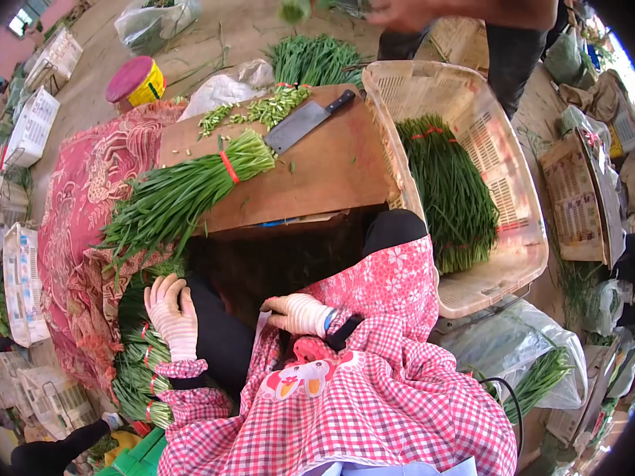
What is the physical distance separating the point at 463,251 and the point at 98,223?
122.9 cm

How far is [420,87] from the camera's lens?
65.1 cm

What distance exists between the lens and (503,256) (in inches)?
27.84

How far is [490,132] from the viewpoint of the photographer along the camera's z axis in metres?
0.625

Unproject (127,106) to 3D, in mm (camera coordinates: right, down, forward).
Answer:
(-965, -689, 827)

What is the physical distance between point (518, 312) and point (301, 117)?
815mm

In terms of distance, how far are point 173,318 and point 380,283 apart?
0.370m

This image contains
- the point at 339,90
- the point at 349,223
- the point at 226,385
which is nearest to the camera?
the point at 226,385

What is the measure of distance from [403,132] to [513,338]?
30.14 inches

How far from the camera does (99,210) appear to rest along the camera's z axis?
52.0 cm

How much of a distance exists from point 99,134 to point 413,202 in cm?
132.6

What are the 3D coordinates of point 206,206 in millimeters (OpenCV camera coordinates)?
(-256, -75, 520)

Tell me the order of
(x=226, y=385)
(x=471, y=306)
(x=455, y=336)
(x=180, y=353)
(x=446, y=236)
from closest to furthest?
(x=180, y=353), (x=226, y=385), (x=471, y=306), (x=455, y=336), (x=446, y=236)

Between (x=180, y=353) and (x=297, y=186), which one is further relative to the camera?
(x=297, y=186)

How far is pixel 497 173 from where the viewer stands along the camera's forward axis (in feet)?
2.176

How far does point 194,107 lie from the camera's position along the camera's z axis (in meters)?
0.760

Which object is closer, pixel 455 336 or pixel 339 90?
pixel 455 336

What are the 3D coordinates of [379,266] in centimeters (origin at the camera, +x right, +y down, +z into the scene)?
(10.8, 4.9, 41.4)

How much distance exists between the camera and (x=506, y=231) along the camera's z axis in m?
0.678

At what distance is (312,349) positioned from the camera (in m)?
0.405

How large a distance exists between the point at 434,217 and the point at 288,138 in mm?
504

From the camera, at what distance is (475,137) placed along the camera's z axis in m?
0.713
